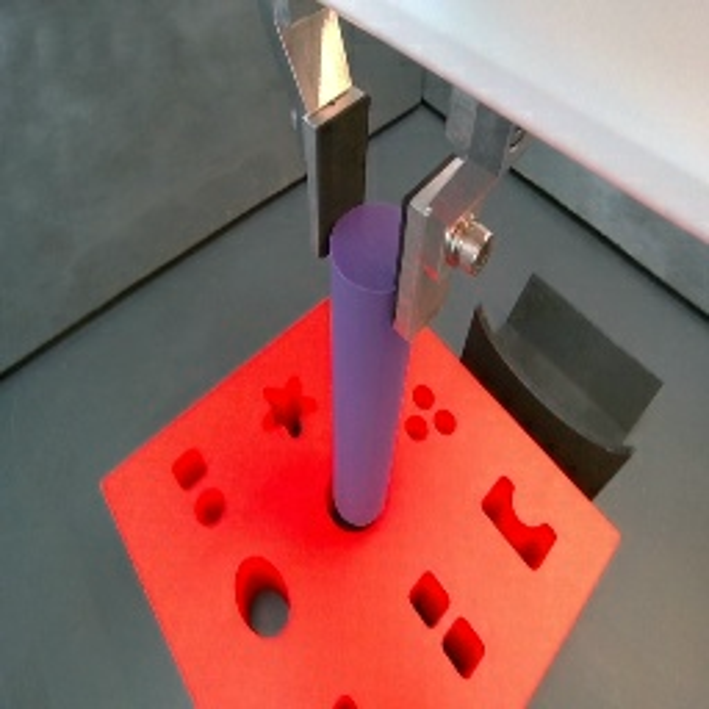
**Of pixel x=649, y=297 and pixel x=433, y=616, which is a longer way from the camera?**
The more distant is pixel x=649, y=297.

**How far does pixel x=236, y=477 lie from the point of view of this shot?**
That's 26.8 centimetres.

**Which of pixel x=452, y=225 or pixel x=430, y=142 is the shorter distance from the camera?**
Pixel x=452, y=225 sits closer.

**Of pixel x=239, y=538 and pixel x=131, y=112, which lies nearer to the camera?**
Pixel x=239, y=538 is closer.

**Estimate the real-world distance between pixel x=236, y=477 and pixel x=131, y=112.**
It's about 28.0 centimetres.

